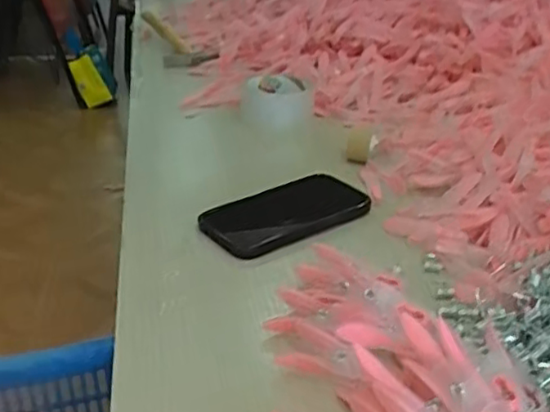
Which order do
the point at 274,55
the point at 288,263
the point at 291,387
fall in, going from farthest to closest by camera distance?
the point at 274,55 → the point at 288,263 → the point at 291,387

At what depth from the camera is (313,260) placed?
482 mm

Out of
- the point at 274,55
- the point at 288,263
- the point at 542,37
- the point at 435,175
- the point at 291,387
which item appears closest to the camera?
the point at 291,387

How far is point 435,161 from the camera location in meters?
0.653

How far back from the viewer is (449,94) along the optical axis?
875 millimetres

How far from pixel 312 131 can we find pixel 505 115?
0.243 m

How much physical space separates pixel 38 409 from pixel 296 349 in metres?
0.651

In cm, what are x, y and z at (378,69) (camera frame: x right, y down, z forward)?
(15.5, -20.3, 93.1)

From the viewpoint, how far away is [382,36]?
3.292 feet

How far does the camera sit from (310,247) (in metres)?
0.506

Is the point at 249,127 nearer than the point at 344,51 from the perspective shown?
Yes

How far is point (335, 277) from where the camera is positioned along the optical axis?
456 millimetres

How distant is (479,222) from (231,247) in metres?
0.214

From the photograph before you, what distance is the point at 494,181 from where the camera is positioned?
57.3 cm

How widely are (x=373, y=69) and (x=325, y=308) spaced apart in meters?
0.594

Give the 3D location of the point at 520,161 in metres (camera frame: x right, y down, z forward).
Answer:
(0.227, -0.041, 0.577)

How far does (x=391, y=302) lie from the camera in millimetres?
416

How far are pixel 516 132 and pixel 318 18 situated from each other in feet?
1.757

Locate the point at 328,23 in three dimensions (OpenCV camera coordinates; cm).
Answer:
(9.1, -30.8, 105.0)

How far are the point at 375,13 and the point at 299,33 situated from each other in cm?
13.0

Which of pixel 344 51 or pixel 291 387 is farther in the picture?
pixel 344 51

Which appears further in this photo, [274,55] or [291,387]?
[274,55]

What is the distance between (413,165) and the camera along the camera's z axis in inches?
25.91
